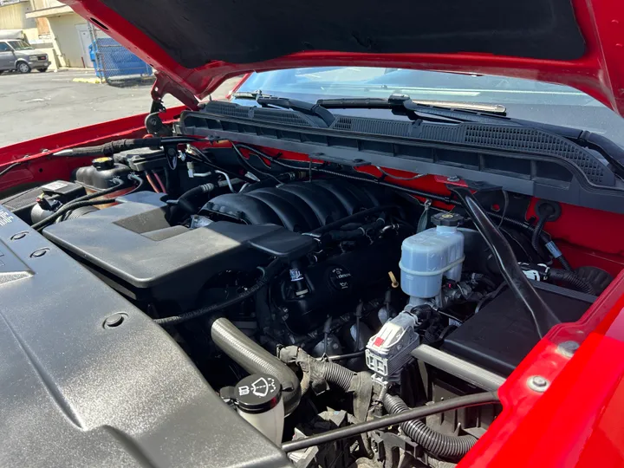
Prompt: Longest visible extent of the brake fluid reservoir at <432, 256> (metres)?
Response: 0.18

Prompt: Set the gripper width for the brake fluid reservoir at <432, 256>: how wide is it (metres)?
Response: 0.12

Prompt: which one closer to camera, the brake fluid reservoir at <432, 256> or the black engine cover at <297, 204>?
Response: brake fluid reservoir

